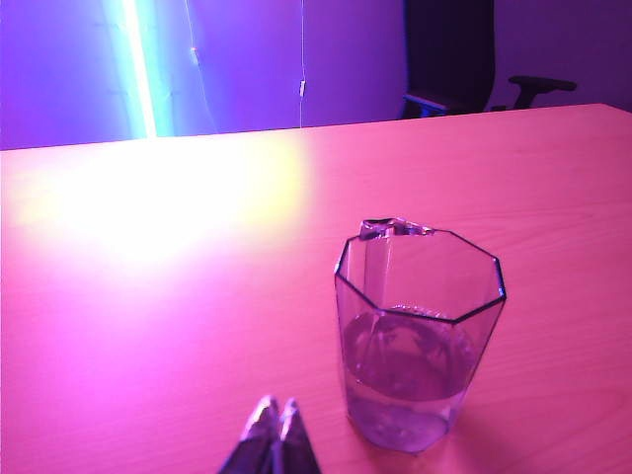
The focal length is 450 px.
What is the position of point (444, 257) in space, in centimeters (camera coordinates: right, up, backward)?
(6.7, -1.1, -24.9)

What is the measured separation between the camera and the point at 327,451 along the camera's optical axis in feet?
0.798

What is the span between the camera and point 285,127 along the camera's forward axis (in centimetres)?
195.7

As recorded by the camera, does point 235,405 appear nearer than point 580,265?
Yes

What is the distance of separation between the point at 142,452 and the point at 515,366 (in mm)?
233

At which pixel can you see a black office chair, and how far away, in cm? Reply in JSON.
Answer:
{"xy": [448, 54], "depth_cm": 163.9}

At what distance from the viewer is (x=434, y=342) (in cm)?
19.0

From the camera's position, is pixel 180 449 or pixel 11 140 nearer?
pixel 180 449

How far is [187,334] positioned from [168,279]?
0.238ft

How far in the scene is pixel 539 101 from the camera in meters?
2.325

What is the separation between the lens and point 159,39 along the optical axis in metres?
1.655

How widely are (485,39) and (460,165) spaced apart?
135.7 centimetres

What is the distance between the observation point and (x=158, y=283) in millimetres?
371

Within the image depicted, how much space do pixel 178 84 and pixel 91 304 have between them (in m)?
1.593

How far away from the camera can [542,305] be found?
1.161 ft

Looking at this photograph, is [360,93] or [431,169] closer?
[431,169]

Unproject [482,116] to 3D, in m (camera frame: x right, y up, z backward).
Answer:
(0.286, 0.222, -0.816)

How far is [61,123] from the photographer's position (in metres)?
1.695

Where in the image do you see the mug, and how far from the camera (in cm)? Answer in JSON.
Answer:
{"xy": [420, 335], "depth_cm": 18.8}
